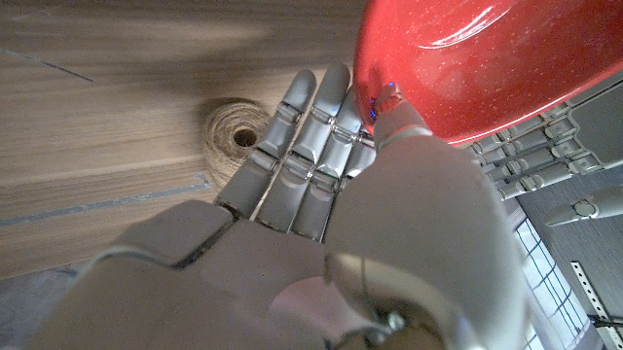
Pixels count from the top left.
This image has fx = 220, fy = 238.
Farther one, the spot at pixel [535, 322] or the spot at pixel [536, 60]?
The spot at pixel [535, 322]
Say whether the spot at pixel [498, 22] is located less than 0.05 meters from the camera that shot this. Return a boolean.
False
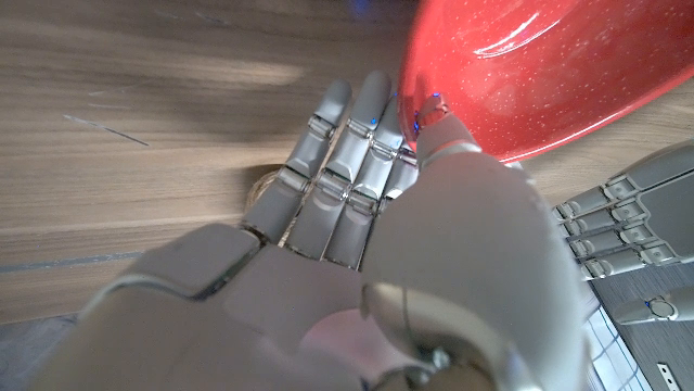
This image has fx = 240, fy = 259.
Say whether the bowl at [521, 65] is located less than 0.11 meters from the camera that shot this. Return a boolean.
False
